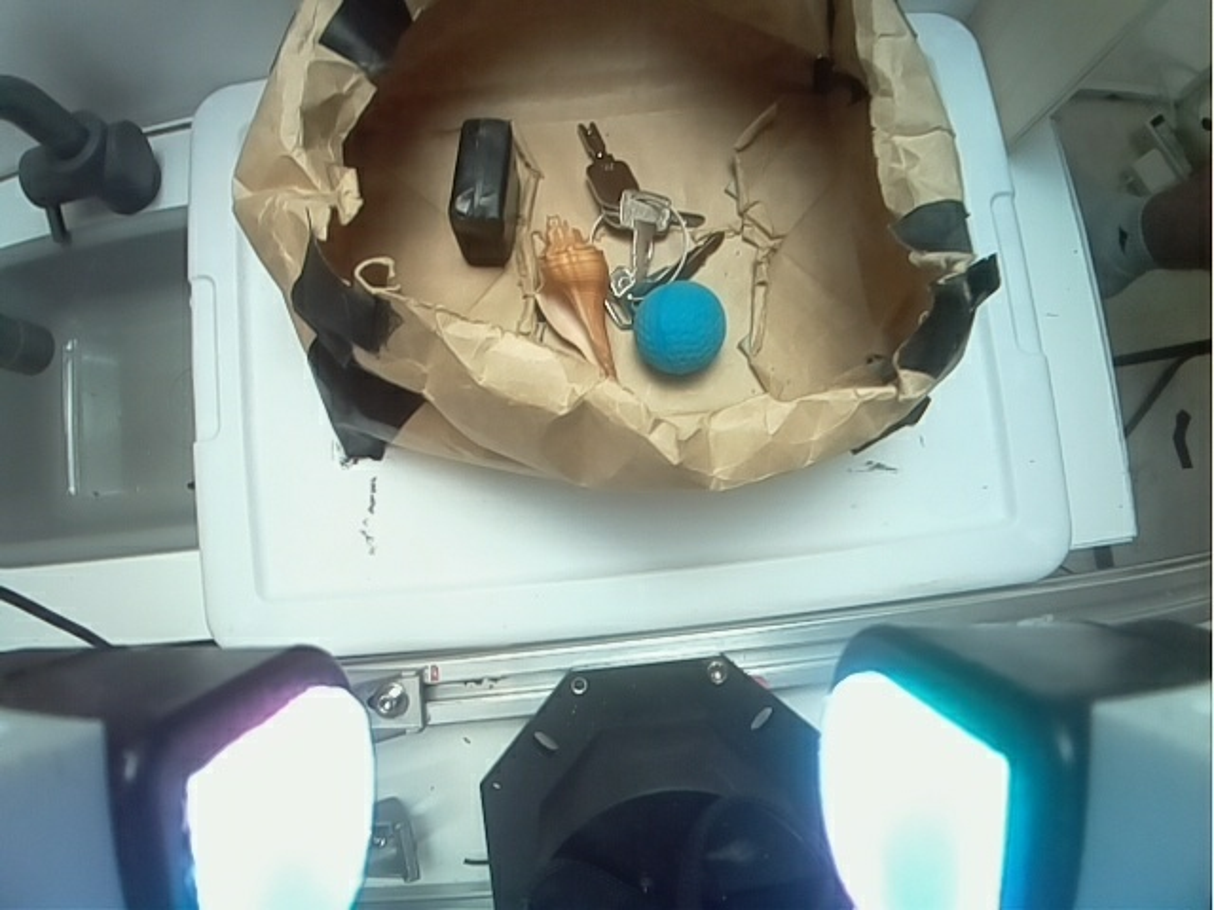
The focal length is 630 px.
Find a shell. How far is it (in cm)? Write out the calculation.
Pixel: (575, 273)
Edge pixels: (541, 300), (605, 295)
Apparent span = √((605 - 541)² + (300 - 295)²) = 64 px
Physical span ≈ 3.1 cm
Depth = focal length × physical span / apparent span = 630 × 3.1 / 64 = 30.5 cm
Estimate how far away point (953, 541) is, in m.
0.297
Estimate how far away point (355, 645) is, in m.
0.298
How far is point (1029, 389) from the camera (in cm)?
30.1
